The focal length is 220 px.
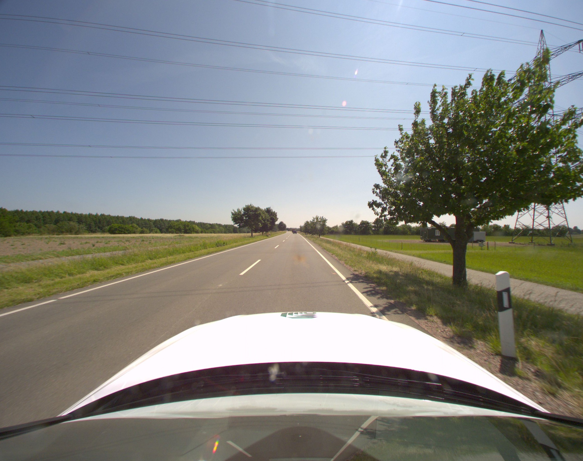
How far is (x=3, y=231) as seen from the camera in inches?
2572

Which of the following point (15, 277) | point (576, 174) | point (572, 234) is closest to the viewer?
point (576, 174)

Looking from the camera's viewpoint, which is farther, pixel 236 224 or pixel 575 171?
pixel 236 224

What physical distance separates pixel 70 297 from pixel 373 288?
24.1ft

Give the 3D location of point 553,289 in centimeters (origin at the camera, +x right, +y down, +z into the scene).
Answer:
(1041, 241, 880)

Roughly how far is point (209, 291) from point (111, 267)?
674 centimetres

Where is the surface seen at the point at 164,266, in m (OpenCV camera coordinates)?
(-6.01, 1.69, 10.03)

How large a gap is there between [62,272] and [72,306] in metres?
4.46

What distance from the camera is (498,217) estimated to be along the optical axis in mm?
7499

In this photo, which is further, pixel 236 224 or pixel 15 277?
pixel 236 224

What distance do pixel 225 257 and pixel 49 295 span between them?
24.8 feet

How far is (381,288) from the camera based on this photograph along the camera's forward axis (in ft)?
18.8

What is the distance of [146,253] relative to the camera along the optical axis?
39.7 ft

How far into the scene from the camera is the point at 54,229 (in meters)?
78.8

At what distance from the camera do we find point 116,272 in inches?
334

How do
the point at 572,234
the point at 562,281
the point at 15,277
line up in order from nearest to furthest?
the point at 15,277 < the point at 562,281 < the point at 572,234

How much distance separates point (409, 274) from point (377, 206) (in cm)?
259

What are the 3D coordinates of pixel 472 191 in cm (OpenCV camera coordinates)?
(497, -104, 612)

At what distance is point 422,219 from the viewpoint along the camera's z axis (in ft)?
23.9

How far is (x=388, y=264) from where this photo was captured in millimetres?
9884

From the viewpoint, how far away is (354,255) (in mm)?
13792

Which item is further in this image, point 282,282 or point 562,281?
point 562,281

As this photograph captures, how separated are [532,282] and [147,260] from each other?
19.1 meters
